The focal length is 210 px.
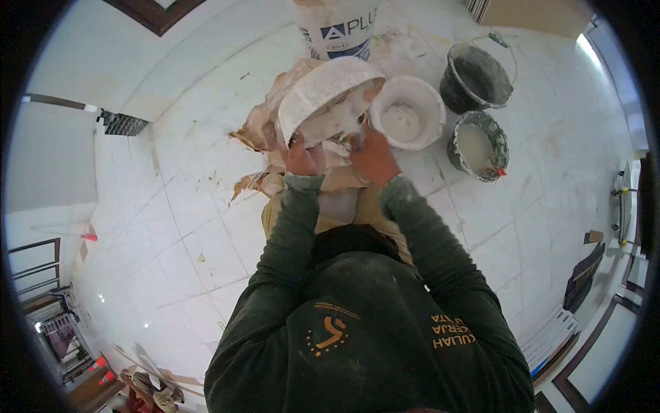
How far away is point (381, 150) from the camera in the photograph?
327 mm

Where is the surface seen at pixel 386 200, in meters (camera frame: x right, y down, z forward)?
(0.088, -0.008, 0.330)

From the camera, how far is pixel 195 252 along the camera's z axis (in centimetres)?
87.4

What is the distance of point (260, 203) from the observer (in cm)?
85.0

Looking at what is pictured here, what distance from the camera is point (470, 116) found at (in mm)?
578

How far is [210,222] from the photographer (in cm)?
86.2

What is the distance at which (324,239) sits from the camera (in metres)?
0.488

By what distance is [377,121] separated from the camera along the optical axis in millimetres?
629

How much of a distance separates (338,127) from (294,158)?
115 mm

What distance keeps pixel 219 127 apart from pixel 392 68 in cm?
79.4

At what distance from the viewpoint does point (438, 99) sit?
57.6 centimetres

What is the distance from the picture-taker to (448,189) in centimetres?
74.3

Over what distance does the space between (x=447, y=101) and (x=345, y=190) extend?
1.893 feet

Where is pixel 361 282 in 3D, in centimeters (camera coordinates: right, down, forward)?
(4.9, 12.4, 32.7)

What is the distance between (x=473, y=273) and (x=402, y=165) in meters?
0.598

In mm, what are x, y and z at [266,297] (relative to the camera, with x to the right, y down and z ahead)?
(-97, 140, 294)

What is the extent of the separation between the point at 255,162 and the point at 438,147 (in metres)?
0.755

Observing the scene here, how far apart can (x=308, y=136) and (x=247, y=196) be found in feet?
1.770
